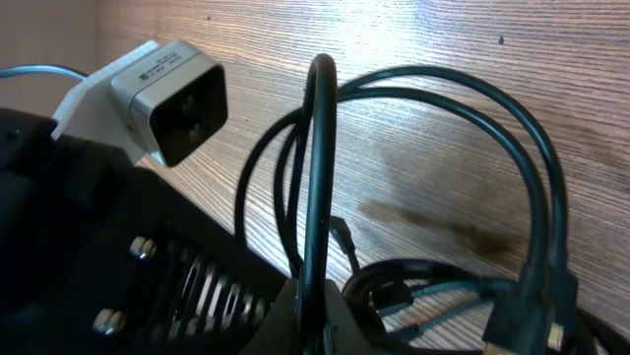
Q: Which lies at a shorter distance from the camera: the surface at [535, 88] or the surface at [227, 274]?
A: surface at [227, 274]
Q: Which lies at a shorter distance from the camera: the surface at [96, 22] or the surface at [401, 239]?
A: surface at [401, 239]
Q: Which lies at a shorter distance from the camera: the surface at [37, 16] or the surface at [350, 193]?
A: surface at [350, 193]
Q: How much distance separates the camera from the surface at [169, 244], in mm? A rough figure will do.
A: 98
